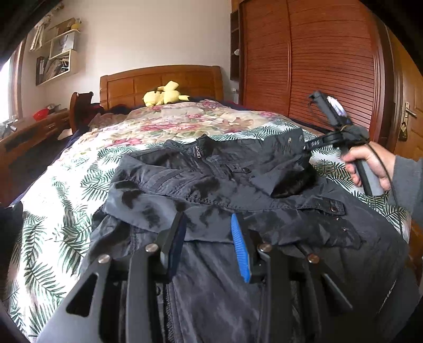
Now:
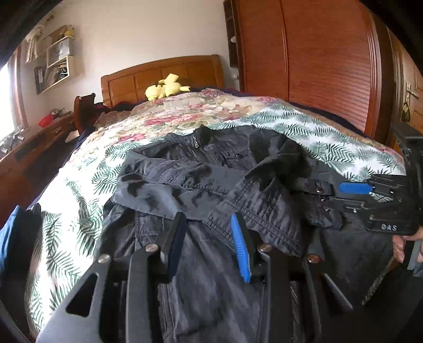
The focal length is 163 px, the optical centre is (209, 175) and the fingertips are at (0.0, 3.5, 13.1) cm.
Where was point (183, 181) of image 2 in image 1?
[188, 194]
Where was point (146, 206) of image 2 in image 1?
[144, 221]
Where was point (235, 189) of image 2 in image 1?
[247, 206]
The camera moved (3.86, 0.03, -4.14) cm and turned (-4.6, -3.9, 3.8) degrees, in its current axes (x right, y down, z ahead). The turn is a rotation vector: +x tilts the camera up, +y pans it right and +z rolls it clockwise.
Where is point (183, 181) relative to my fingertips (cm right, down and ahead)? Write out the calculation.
In image 1: (188, 194)
Lens distortion: small
Corrected for the turn = (188, 194) rotated by (4.6, 3.9, -3.8) degrees = (200, 182)
Shift in x = 200 - 183 = 17 px
Pixels from centre = 200 - 209 = -9 px
Depth = (focal length * move right - pixels from centre * move ahead) / shift = (163 * 3.86 - (-9) * (-4.14)) / 17 = (629.18 - 37.26) / 17 = 591.92 / 17 = 34.8 cm
Right of the camera = (x - centre x) * depth / focal length = (183 - 209) * 34.8 / 163 = -5.6 cm
Down from the camera = (y - centre y) * depth / focal length = (181 - 175) * 34.8 / 163 = 1.3 cm
From the fingertips = (right, down, depth) - fingertips = (-5.6, 1.3, 34.8) - (0.0, 3.5, 13.1) = (-5.6, -2.2, 21.7) cm
Between the fingers? no
